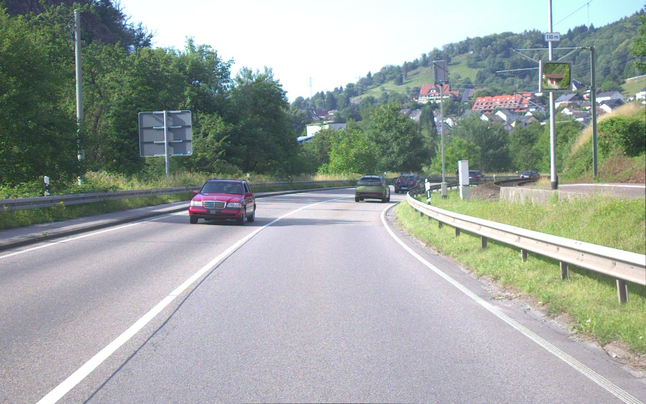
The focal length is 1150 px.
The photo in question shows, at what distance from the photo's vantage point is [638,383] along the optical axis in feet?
27.9

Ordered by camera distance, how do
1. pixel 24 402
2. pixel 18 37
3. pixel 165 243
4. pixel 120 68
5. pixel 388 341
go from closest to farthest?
pixel 24 402
pixel 388 341
pixel 165 243
pixel 18 37
pixel 120 68

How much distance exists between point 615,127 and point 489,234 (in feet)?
170

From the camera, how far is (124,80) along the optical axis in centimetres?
7944

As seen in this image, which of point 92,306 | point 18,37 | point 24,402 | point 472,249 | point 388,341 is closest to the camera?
point 24,402

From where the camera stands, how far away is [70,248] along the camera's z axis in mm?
22225

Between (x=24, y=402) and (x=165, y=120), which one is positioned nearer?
(x=24, y=402)

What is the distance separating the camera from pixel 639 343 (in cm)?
977

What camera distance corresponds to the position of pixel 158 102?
67.5 metres

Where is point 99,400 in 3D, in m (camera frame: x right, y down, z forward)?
(-1.49, 1.35, 7.72)

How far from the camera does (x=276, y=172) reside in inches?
3050

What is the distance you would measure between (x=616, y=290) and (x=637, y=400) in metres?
5.50

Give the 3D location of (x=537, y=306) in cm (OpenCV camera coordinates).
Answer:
(257, 127, 1367)

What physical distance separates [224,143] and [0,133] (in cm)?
3920

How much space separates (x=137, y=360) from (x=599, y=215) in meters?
11.2

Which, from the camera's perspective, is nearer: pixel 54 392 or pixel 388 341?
pixel 54 392

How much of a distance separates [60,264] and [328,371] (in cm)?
1069

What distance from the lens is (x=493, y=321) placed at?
1212cm

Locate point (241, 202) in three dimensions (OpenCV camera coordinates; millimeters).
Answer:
(-2521, 159, 36604)

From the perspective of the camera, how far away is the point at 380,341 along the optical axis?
10.6 meters

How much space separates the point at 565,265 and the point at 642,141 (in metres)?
58.7

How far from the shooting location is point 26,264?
18.4 meters

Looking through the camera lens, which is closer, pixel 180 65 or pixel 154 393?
pixel 154 393
